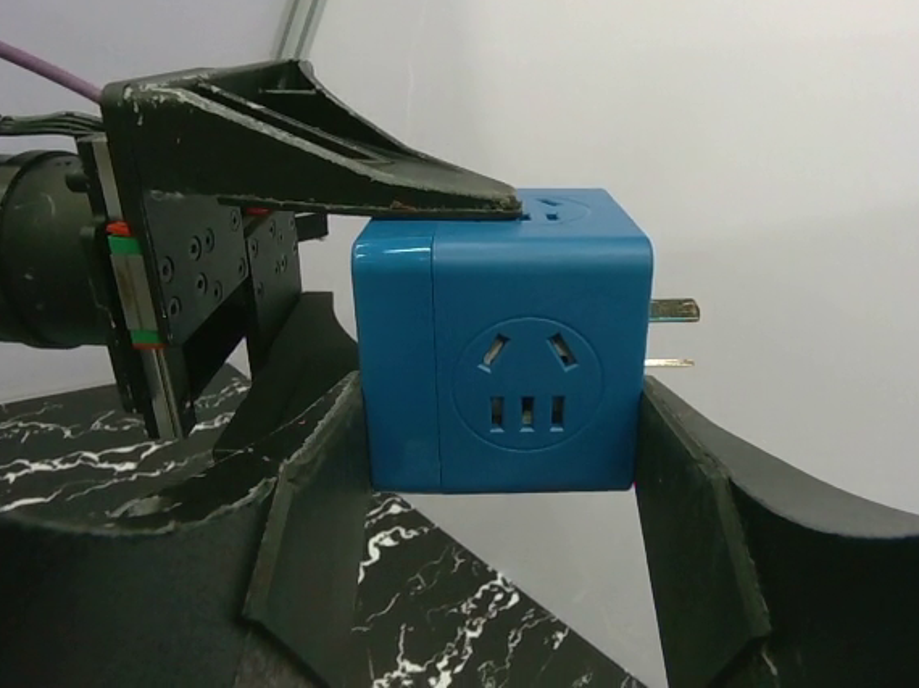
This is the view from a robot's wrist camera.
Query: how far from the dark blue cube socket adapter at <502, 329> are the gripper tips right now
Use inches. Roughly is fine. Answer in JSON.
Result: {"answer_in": 1}
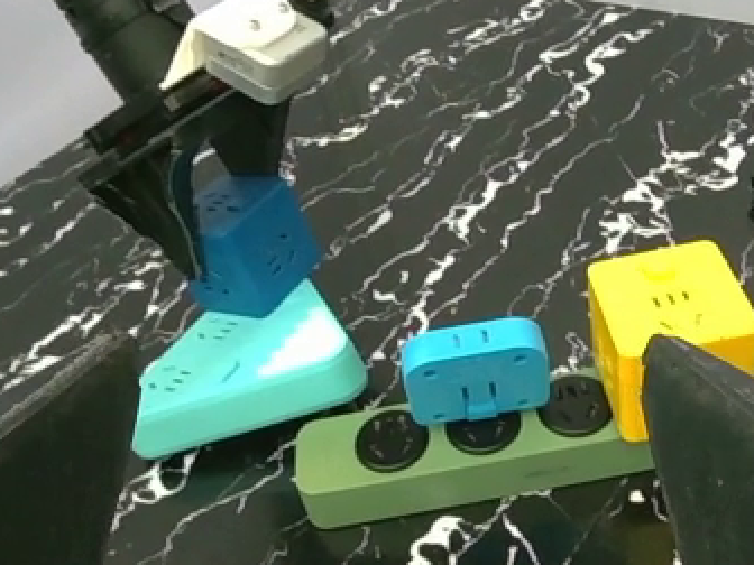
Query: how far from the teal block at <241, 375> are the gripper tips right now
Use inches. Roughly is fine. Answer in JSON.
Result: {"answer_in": 13}
